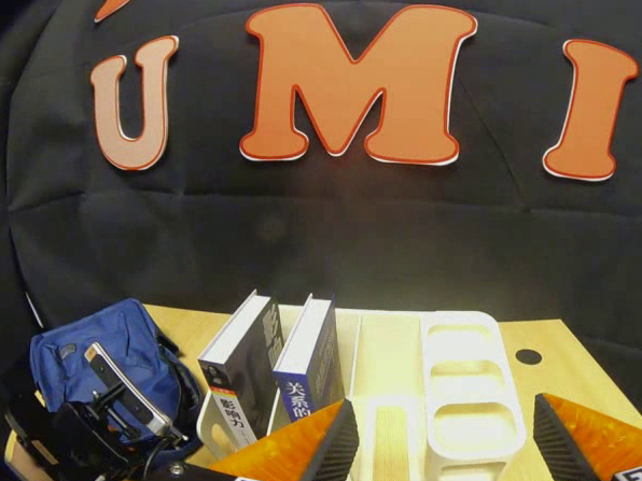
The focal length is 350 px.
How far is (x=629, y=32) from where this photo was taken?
0.343 m

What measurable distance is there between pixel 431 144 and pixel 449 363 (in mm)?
375

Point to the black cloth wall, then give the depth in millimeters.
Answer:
(385, 236), 611 millimeters

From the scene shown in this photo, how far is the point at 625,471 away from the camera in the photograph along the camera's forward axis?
0.043 metres

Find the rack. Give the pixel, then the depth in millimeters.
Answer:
(470,398), 309 millimeters

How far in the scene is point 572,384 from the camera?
441mm

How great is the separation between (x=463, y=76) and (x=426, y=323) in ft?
1.415

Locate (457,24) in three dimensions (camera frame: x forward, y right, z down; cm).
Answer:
(41.9, 17.8, -39.5)

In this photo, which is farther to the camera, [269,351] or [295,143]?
[295,143]

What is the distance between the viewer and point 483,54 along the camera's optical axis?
1.434 ft

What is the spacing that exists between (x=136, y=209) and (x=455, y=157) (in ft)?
2.079

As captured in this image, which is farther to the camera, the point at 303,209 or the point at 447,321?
the point at 303,209

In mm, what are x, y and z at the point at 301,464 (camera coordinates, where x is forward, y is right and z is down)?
(93, -13, 82)

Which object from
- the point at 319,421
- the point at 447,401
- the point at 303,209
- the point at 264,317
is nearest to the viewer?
the point at 319,421

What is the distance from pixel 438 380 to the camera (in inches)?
13.79

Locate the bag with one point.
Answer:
(82, 356)

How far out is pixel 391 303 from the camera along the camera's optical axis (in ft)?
2.233

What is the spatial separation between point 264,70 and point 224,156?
0.588 feet

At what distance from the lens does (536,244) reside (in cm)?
57.0

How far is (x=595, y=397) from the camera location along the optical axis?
39.3 cm
